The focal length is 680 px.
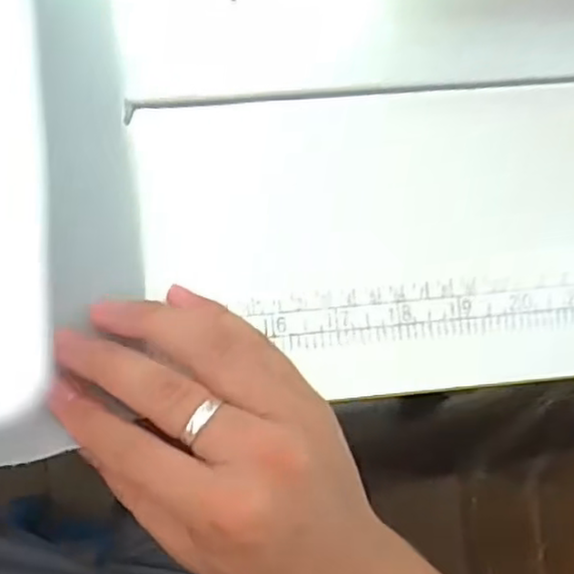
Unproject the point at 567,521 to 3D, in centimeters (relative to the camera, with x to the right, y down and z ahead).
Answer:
(22.4, 20.0, 58.5)

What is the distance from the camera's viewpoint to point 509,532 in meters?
0.64

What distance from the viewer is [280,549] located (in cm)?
20.9

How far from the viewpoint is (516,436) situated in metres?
0.68

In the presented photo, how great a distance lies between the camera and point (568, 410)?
64.8 centimetres

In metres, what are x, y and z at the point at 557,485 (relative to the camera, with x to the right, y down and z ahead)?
(0.219, 0.174, 0.601)

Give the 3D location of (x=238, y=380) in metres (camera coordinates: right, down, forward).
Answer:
(-0.018, 0.034, 0.232)

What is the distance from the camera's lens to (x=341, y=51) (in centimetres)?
30.8

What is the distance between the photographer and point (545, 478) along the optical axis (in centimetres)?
61.3

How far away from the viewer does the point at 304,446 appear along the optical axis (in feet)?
0.74

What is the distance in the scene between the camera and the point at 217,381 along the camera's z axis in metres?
0.23

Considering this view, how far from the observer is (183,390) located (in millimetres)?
224
